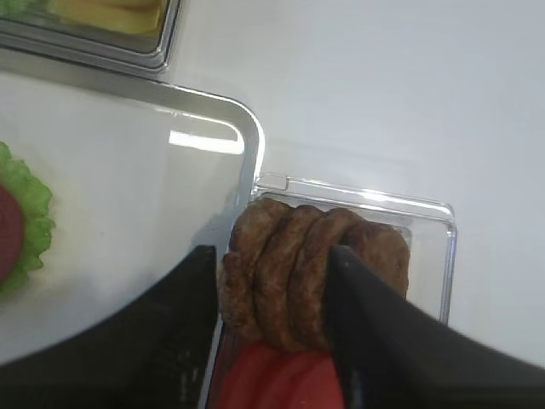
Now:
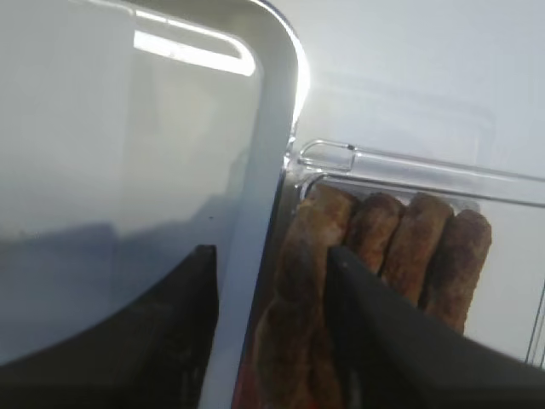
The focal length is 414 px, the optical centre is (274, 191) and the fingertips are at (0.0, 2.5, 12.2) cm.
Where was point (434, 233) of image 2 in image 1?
[336, 226]
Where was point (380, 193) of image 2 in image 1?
[307, 204]
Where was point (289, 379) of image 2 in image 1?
[234, 297]
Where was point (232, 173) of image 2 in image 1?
[227, 201]
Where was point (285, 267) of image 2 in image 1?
[233, 232]
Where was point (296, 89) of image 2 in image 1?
[258, 146]
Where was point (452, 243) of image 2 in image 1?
[351, 233]
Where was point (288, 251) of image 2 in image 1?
[235, 226]
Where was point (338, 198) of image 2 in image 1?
[273, 202]
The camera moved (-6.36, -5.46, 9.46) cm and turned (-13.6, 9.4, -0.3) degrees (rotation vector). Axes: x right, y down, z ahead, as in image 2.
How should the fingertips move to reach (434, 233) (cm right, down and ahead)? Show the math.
In image 1: (336, 226)
Lens distortion: small
With the camera's turn undone = (336, 226) rotated by (13.6, -9.4, 0.3) degrees = (268, 127)
Parallax in x = 268 − 434 = -166 px
Pixels from centre = 268 − 274 = -6 px
Depth = (focal length × move right − pixels from centre × move ahead) ÷ parallax = (414 × (-6.36) − (-6) × 9.46) ÷ (-166) = (-2633.04 − (-56.76)) ÷ (-166) = -2576.28 ÷ (-166) = 15.5 cm
Right of the camera = (x − centre x) × depth ÷ focal length = (434 − 274) × 15.5 ÷ 414 = 6.0 cm
Down from the camera = (y − centre y) × depth ÷ focal length = (233 − 191) × 15.5 ÷ 414 = 1.6 cm
From the fingertips = (right, down, depth) − fingertips = (6.0, 1.6, 15.5) − (0.0, 2.5, 12.2) = (6.0, -0.9, 3.3) cm
If I closed now, would that point be between the fingertips? no
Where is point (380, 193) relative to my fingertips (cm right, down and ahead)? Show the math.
In image 1: (307, 204)
Lens distortion: small
With the camera's turn undone = (307, 204) rotated by (13.6, -9.4, 0.3) degrees = (239, 104)
Parallax in x = 239 − 380 = -141 px
Pixels from centre = 239 − 274 = -35 px
Depth = (focal length × move right − pixels from centre × move ahead) ÷ parallax = (414 × (-6.36) − (-35) × 9.46) ÷ (-141) = (-2633.04 − (-331.1)) ÷ (-141) = -2301.94 ÷ (-141) = 16.3 cm
Right of the camera = (x − centre x) × depth ÷ focal length = (380 − 274) × 16.3 ÷ 414 = 4.2 cm
Down from the camera = (y − centre y) × depth ÷ focal length = (193 − 191) × 16.3 ÷ 414 = 0.1 cm
From the fingertips = (right, down, depth) − fingertips = (4.2, 0.1, 16.3) − (0.0, 2.5, 12.2) = (4.2, -2.4, 4.1) cm
If I closed now, would that point be between the fingertips? no
